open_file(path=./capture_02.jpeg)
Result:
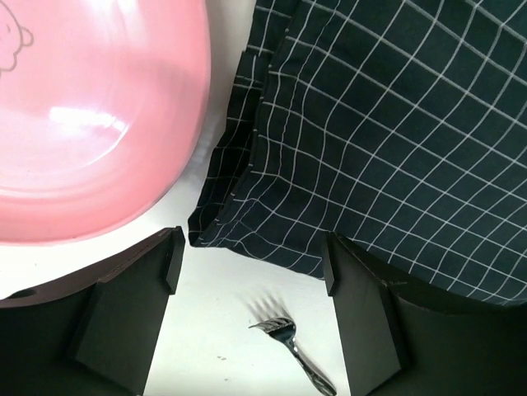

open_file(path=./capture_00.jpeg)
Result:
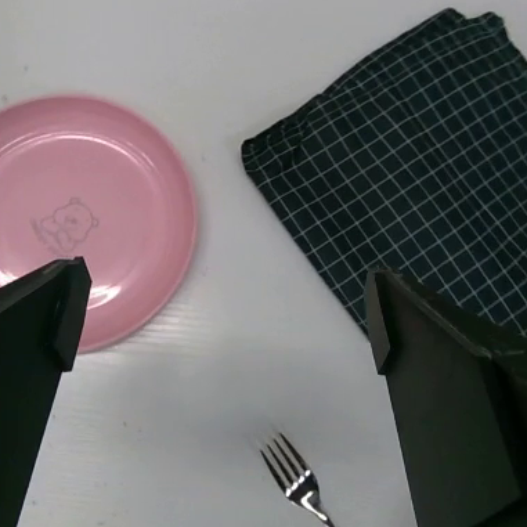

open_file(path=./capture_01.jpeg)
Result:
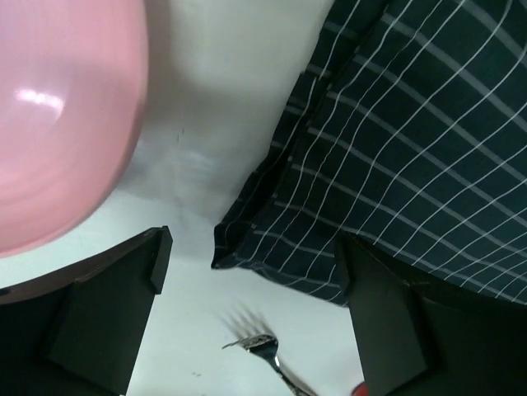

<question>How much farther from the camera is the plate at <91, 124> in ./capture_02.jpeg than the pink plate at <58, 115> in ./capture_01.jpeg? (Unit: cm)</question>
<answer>3.4 cm</answer>
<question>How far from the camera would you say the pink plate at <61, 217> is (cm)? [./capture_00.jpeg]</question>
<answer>About 42.7 cm</answer>
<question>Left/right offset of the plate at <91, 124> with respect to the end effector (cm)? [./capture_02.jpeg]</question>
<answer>8.1 cm to the left</answer>
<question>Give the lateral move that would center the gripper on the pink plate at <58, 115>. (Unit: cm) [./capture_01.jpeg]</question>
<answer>7.6 cm to the left</answer>
